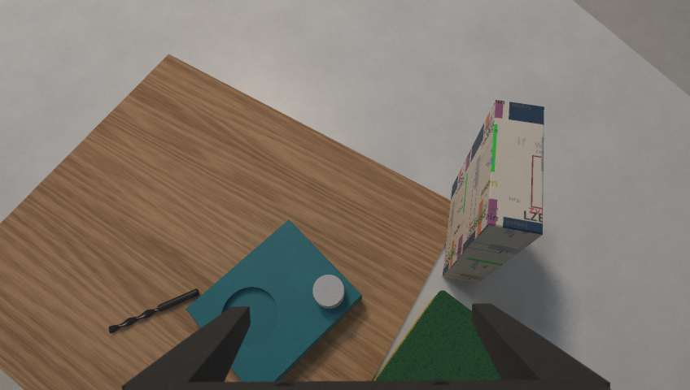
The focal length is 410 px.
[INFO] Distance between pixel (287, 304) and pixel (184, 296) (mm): 82 mm
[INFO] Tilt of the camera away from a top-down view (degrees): 24 deg
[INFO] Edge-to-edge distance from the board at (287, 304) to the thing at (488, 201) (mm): 64 mm
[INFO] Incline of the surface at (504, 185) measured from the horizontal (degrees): 0 deg
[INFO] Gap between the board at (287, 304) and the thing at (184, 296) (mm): 7 mm
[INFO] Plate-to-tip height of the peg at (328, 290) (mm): 12 mm
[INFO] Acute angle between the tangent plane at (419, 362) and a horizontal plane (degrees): 0 deg
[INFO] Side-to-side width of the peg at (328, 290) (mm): 22 mm
